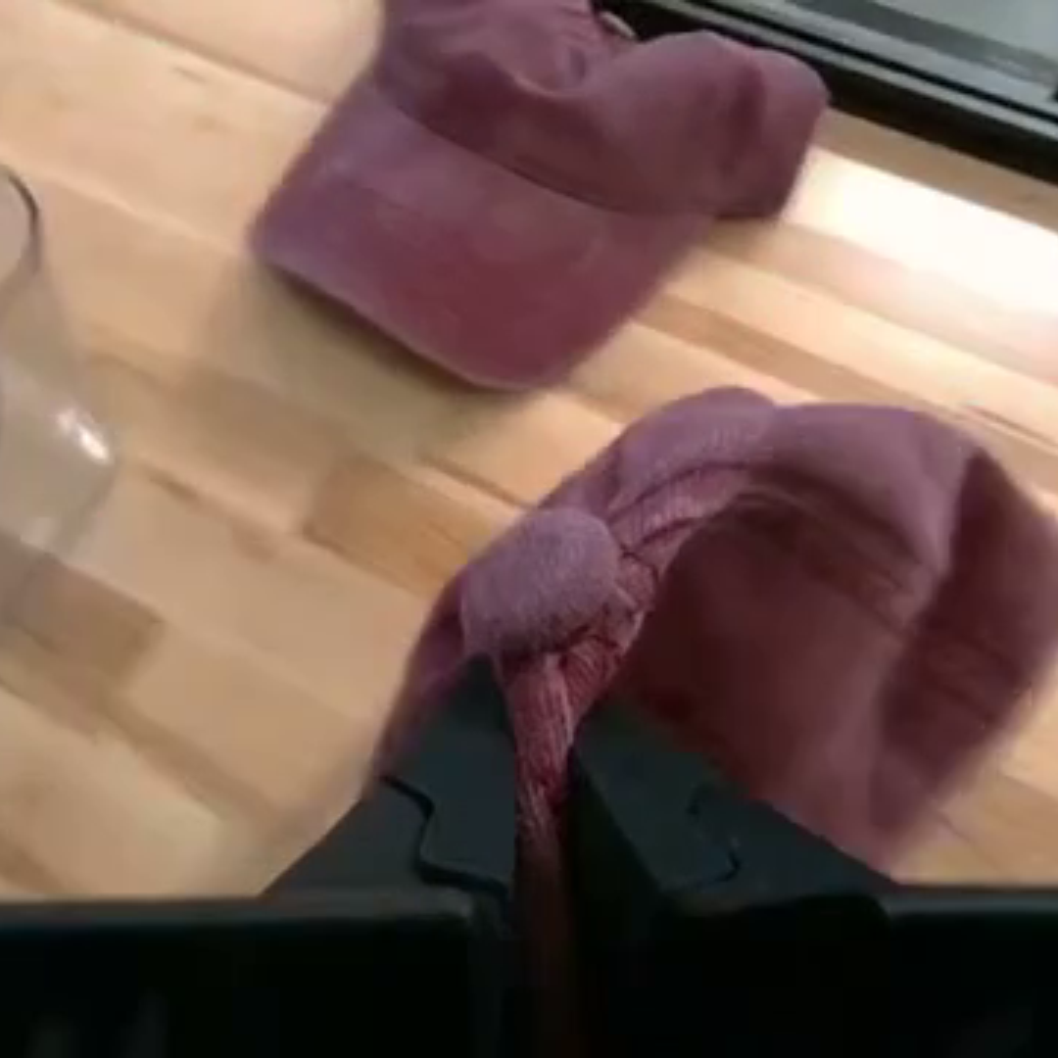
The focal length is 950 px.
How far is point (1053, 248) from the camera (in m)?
0.381
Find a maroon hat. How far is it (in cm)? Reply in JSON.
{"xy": [533, 151], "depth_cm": 33.1}
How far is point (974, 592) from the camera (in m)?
0.139
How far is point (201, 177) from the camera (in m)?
0.397
